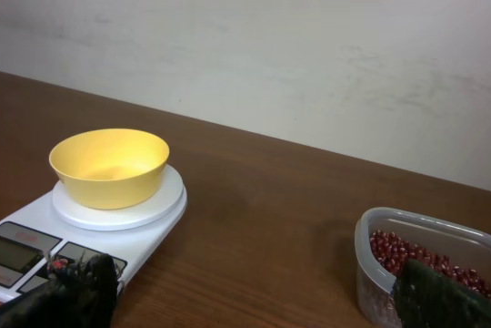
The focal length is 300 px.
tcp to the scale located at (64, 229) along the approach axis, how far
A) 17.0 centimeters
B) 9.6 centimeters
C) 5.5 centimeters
A
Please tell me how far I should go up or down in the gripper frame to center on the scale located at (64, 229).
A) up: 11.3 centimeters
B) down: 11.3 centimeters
B
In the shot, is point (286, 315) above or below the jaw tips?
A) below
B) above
A
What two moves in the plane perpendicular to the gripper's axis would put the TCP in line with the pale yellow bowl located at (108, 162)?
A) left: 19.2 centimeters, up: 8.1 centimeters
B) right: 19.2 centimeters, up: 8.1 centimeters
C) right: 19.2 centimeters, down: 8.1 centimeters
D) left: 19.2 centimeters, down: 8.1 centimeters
D
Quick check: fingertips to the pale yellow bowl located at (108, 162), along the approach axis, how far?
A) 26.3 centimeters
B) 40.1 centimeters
A
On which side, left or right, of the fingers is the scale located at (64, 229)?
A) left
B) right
A
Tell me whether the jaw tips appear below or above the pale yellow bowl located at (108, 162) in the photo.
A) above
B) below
B
